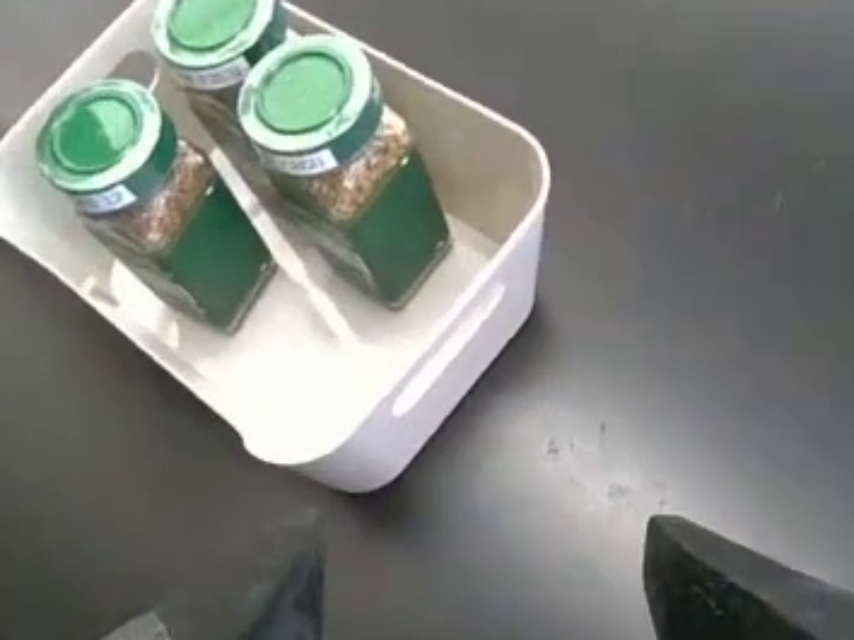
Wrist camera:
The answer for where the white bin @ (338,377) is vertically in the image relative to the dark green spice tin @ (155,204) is down.
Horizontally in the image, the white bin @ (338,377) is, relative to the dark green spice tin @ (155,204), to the right.
